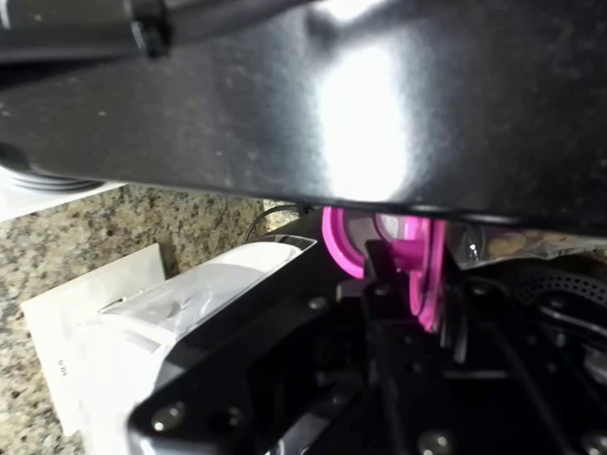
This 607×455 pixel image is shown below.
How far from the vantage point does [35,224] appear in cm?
32.3

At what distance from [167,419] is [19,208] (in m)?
0.282

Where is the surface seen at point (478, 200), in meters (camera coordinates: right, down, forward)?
(0.040, -0.006, 0.105)

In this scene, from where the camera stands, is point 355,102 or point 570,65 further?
point 355,102

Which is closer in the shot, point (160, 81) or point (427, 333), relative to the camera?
point (427, 333)

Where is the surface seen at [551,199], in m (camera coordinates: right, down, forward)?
(0.053, -0.006, 0.096)

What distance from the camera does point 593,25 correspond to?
82mm

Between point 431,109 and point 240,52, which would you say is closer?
point 431,109

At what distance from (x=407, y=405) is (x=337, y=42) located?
3.19 inches

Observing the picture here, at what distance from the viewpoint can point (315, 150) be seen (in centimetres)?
12.4

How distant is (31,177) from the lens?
20.9 centimetres

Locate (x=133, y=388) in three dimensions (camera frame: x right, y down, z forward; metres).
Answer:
(-0.072, 0.069, 0.202)

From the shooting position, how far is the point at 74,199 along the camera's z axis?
340 millimetres

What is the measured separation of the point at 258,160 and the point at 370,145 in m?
0.036

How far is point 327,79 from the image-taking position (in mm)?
114

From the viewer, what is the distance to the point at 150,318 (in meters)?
0.217

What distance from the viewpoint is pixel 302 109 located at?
121mm

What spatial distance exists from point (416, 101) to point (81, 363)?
0.214m

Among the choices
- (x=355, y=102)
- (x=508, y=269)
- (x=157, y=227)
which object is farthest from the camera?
(x=157, y=227)

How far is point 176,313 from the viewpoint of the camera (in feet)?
0.728

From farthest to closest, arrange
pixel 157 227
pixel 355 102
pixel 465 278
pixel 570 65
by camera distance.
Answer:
pixel 157 227
pixel 465 278
pixel 355 102
pixel 570 65

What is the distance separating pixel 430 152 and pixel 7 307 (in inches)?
12.32
